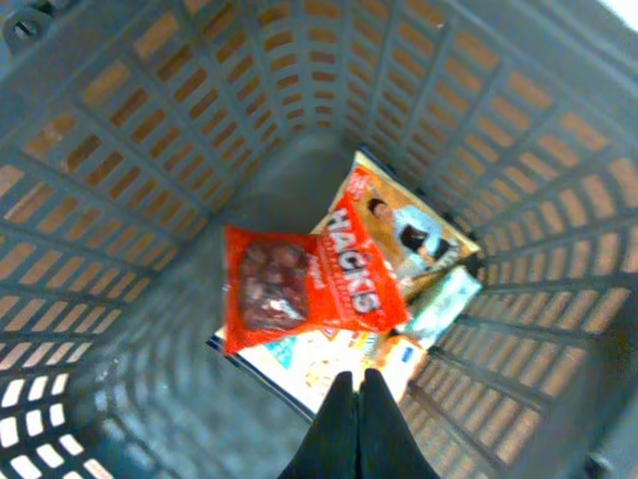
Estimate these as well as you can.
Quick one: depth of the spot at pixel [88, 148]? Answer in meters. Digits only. 0.247
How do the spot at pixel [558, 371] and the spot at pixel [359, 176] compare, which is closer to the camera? spot at pixel [558, 371]
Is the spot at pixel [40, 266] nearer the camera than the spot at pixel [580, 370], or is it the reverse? spot at pixel [580, 370]
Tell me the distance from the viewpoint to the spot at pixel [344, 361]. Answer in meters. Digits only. 0.366
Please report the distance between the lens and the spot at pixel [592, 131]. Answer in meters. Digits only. 0.211
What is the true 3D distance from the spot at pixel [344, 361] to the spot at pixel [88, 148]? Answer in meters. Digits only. 0.243
